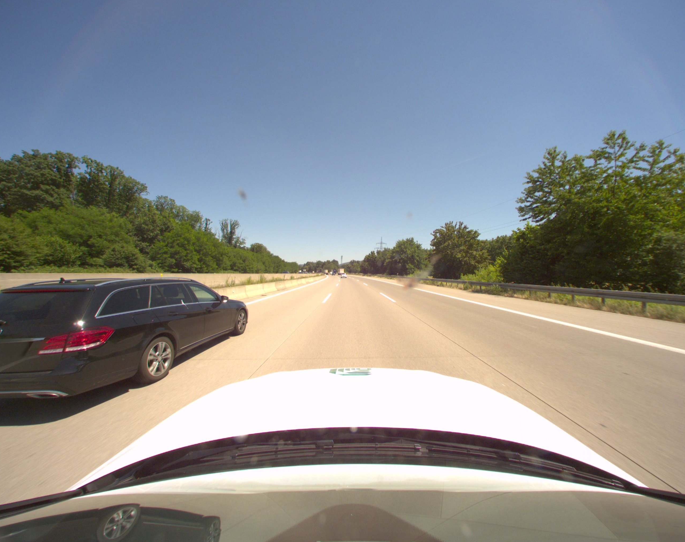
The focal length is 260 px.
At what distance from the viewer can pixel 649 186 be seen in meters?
13.2

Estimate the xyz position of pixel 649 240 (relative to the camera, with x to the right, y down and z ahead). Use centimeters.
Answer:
(1549, -153, 1271)

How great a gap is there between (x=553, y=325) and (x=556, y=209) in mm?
11867

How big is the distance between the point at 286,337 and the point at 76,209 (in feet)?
175

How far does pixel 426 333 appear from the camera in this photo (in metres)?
6.31

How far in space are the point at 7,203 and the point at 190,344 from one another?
3806 inches

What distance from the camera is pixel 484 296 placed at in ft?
49.2

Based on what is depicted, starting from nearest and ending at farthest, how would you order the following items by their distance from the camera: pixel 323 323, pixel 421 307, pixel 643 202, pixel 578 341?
pixel 578 341
pixel 323 323
pixel 421 307
pixel 643 202

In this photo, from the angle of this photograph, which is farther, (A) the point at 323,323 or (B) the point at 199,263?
(B) the point at 199,263

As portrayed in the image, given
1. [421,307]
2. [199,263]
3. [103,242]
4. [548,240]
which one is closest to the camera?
[421,307]

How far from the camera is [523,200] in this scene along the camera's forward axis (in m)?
18.0

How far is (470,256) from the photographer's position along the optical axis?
3340 centimetres

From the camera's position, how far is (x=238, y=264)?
78436mm

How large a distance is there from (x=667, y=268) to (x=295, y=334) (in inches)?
658

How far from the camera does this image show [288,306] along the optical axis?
1202 cm

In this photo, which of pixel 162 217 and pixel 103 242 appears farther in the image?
pixel 162 217

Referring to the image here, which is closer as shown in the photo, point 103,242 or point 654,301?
point 654,301

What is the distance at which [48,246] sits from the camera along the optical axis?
102 feet

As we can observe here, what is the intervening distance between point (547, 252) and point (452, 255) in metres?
17.3

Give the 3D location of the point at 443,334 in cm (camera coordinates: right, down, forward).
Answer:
(239, 149, 609)

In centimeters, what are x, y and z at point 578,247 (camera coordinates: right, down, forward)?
(1426, -142, 1533)

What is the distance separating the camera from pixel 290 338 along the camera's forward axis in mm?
6065

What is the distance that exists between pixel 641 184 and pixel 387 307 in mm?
15709
